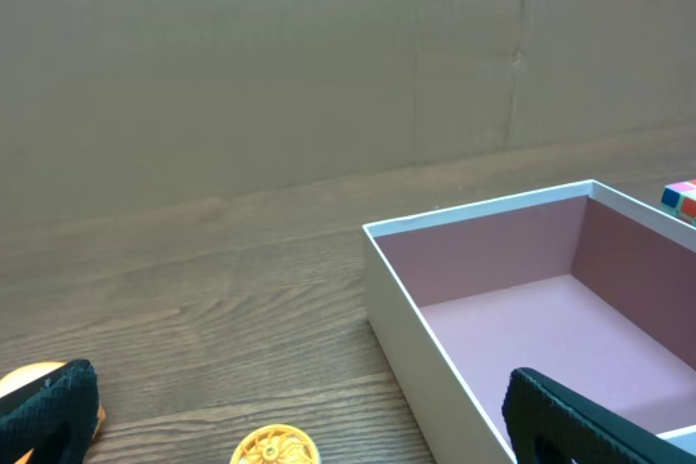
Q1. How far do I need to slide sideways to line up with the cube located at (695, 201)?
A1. right: 33.0 centimeters

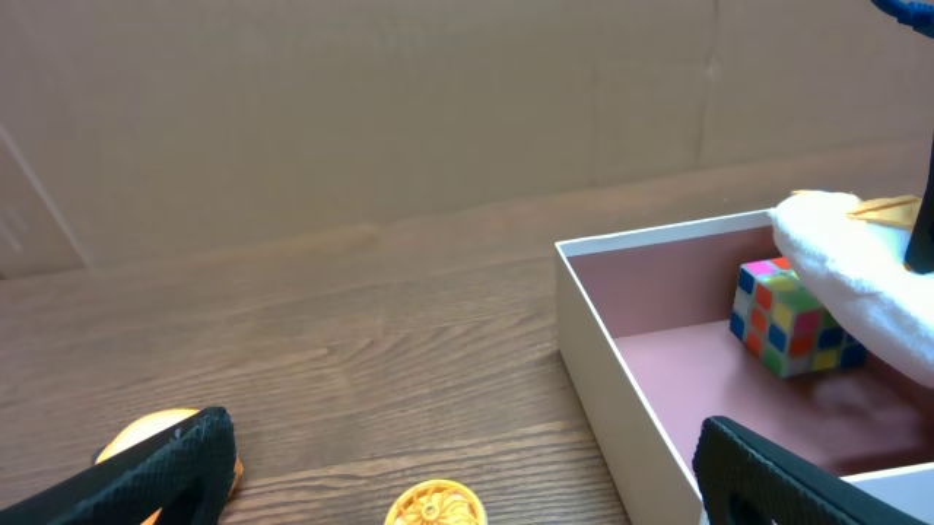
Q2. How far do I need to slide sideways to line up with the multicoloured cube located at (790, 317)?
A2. right: 19.7 centimeters

